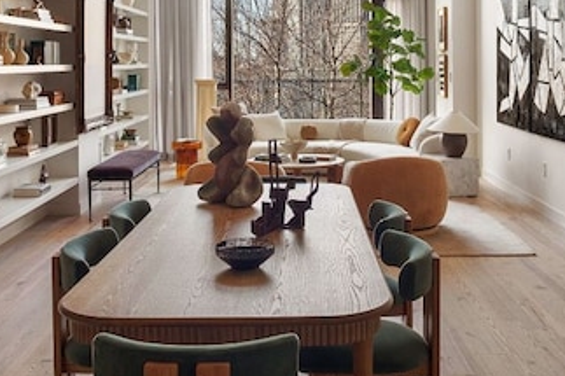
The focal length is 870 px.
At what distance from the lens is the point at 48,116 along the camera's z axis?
25.4 ft

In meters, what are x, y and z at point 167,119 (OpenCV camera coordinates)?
(-1.52, -0.92, 11.73)

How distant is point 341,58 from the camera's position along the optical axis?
38.0ft

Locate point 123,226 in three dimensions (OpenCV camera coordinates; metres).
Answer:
(-0.60, 0.14, 3.41)

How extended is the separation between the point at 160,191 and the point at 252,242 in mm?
6793

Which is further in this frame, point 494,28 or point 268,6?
point 268,6

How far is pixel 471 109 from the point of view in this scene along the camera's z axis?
1020 cm

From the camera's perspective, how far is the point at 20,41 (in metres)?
7.15

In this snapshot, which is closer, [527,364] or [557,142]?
[527,364]

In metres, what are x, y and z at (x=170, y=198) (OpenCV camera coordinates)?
(-0.48, 0.04, 3.84)

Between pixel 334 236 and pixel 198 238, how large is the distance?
459 millimetres

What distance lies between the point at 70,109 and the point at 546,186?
427 centimetres

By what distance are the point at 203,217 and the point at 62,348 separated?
2.51ft

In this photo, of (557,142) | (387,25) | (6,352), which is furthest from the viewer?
(387,25)

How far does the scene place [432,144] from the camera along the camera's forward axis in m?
8.45

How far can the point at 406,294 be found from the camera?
105 inches

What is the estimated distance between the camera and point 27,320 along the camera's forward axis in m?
4.76

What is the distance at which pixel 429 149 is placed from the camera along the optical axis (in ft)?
27.7

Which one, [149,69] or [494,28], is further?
[149,69]

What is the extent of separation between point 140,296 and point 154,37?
9.65 m

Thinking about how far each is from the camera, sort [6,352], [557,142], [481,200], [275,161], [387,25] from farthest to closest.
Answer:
[387,25]
[481,200]
[557,142]
[6,352]
[275,161]

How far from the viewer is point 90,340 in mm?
2152

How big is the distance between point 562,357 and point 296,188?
1420 mm
